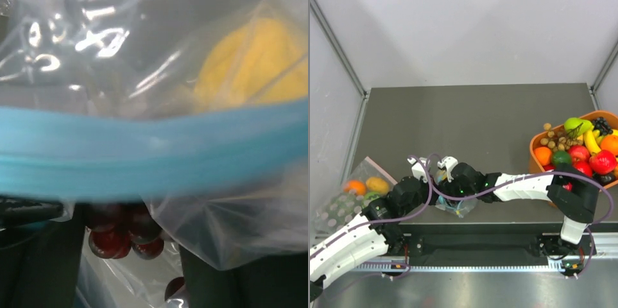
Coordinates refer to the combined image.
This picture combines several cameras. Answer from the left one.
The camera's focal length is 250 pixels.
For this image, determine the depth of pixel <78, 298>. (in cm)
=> Looks like 21.3 cm.
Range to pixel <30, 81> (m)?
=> That's 0.211 m.
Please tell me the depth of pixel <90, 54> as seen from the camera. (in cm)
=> 19.8 cm from the camera.
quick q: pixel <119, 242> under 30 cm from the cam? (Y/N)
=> Y
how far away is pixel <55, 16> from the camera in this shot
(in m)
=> Roughly 0.199 m.
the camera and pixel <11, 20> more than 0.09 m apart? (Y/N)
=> Y
